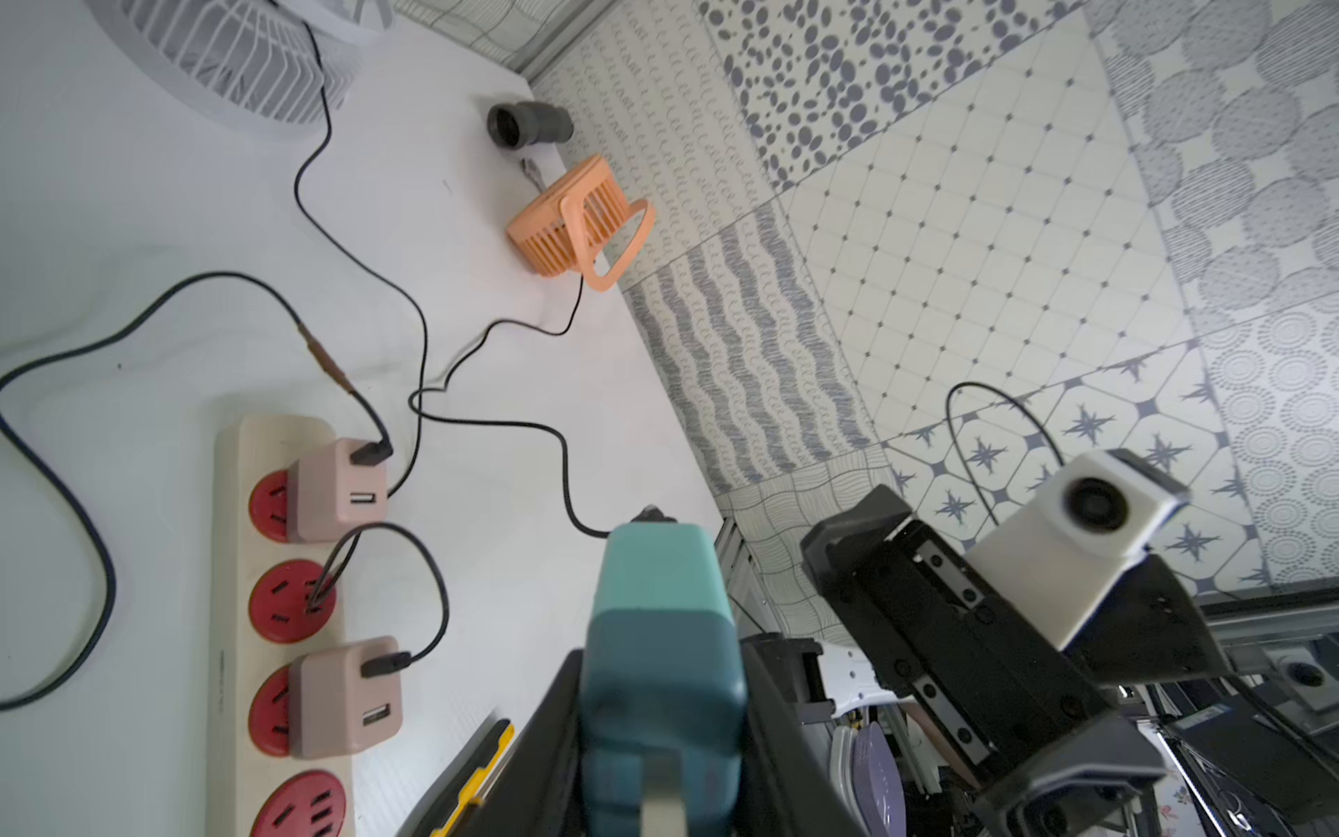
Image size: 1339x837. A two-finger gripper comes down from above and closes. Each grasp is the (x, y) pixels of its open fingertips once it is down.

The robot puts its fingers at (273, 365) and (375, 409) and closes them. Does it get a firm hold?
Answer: Yes

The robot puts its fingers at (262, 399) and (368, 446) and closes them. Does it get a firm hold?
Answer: No

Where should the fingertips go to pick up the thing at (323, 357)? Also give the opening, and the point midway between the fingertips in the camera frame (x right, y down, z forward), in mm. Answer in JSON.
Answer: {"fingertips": [[299, 395], [354, 379]], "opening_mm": 35, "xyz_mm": [-209, -12, 295]}

